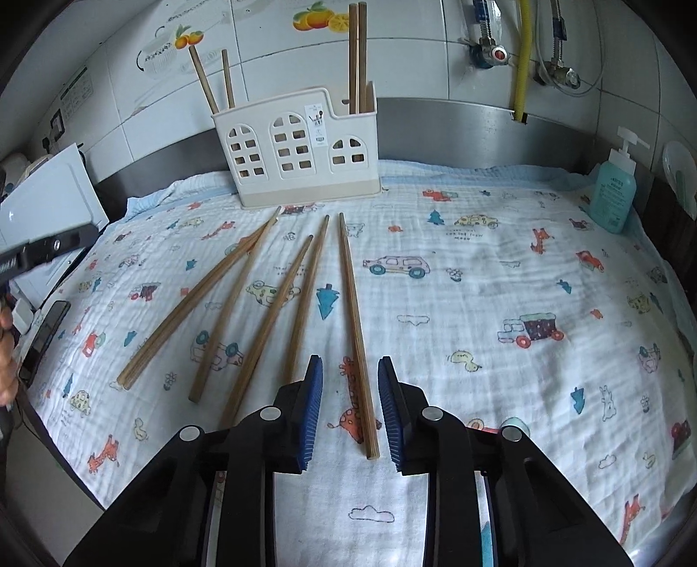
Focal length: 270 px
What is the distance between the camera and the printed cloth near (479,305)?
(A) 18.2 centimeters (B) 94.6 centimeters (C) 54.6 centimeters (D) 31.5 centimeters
(A)
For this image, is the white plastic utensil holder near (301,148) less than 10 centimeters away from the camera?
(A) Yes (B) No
(B)
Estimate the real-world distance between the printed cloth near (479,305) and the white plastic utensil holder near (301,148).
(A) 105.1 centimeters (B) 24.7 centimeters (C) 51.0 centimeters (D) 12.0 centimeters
(B)
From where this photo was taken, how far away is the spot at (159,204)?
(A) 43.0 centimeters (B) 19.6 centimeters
(A)
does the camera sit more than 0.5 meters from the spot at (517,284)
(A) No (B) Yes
(A)
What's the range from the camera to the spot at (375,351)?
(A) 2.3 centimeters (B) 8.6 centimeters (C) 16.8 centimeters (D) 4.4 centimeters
(C)
